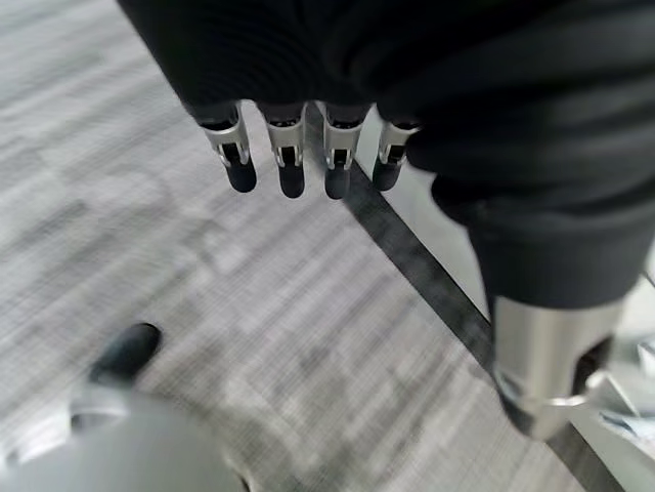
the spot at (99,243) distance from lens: 553 millimetres
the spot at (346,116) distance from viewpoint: 130 millimetres
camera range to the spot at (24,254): 520 millimetres
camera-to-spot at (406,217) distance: 701 millimetres
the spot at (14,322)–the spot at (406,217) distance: 716 millimetres
